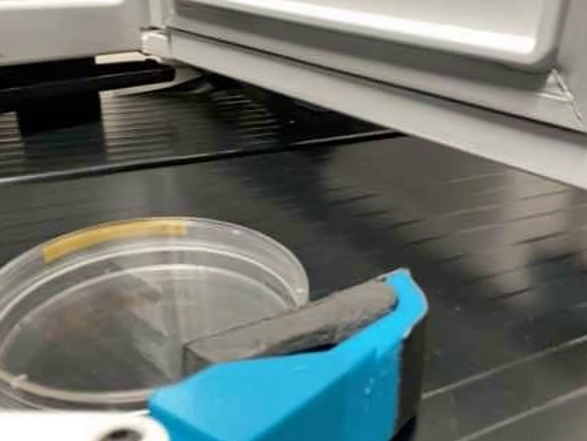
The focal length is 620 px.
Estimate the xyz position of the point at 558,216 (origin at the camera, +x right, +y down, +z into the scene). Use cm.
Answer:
(12.7, -0.2, 29.1)

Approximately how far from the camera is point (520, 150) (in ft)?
0.771

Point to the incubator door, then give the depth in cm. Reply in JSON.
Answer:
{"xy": [438, 26], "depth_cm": 24.7}

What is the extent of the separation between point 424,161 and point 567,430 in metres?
0.210

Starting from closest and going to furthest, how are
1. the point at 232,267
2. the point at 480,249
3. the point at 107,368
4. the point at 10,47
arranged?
the point at 107,368, the point at 232,267, the point at 480,249, the point at 10,47

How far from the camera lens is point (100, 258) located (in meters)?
0.221

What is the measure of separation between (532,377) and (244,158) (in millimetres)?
214

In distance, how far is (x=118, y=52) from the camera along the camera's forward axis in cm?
43.7

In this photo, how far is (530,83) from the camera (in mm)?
222

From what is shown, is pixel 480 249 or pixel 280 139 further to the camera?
pixel 280 139

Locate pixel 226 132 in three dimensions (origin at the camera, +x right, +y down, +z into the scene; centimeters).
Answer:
(-4.3, -5.7, 40.3)

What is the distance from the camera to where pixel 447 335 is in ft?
0.670

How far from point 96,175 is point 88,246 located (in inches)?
4.61

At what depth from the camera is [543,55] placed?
210 millimetres

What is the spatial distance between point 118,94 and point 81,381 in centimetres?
34.5

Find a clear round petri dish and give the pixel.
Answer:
[136,301]

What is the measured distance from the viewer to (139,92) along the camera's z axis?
48.2 centimetres

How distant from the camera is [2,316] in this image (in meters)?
0.188
